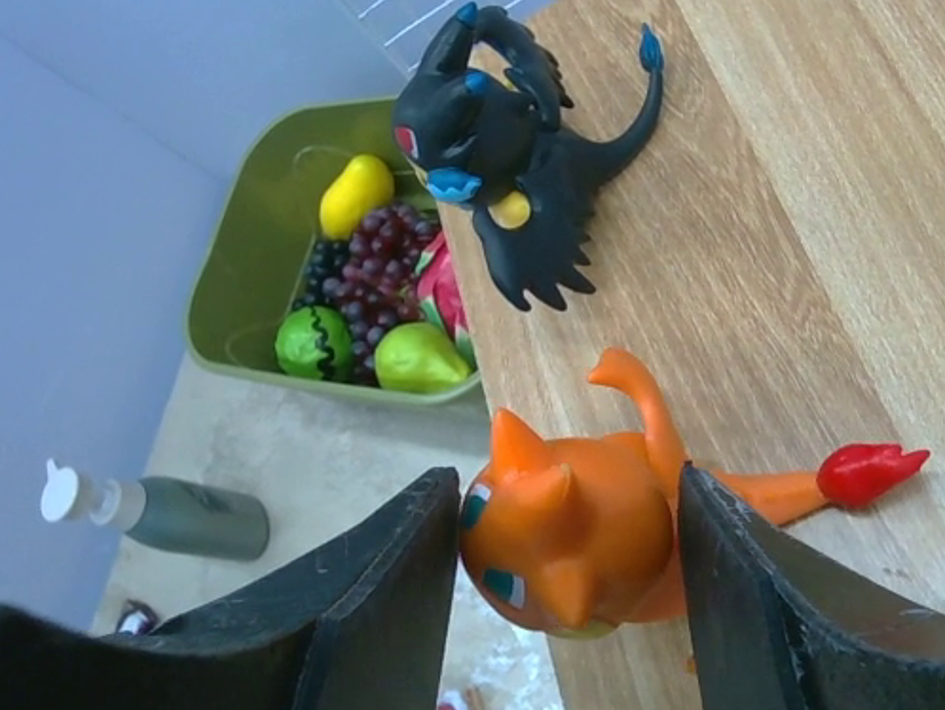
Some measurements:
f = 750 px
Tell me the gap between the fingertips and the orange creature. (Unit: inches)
0.7 inches
